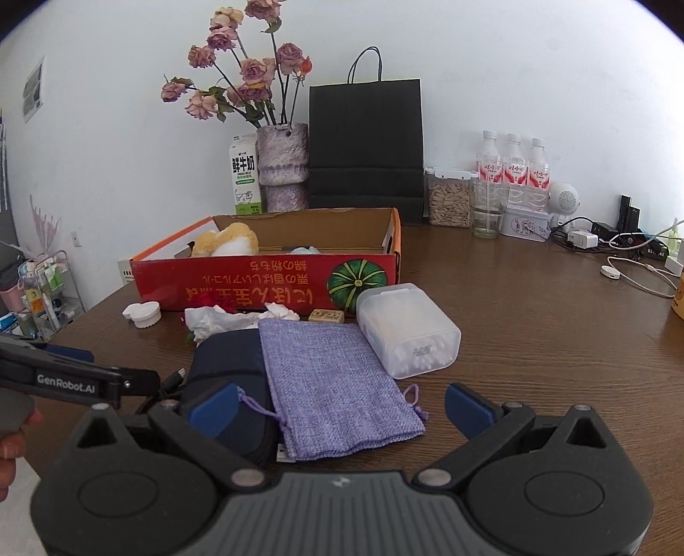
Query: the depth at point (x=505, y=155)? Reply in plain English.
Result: Its depth is about 60.6 cm.
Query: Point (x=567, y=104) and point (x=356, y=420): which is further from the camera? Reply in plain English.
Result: It's point (x=567, y=104).
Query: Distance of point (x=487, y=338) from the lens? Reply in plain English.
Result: About 28.7 cm.
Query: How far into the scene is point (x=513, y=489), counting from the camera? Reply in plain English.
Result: Somewhere near 4.8 cm.
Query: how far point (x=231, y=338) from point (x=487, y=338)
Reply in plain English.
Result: roughly 23.7 cm
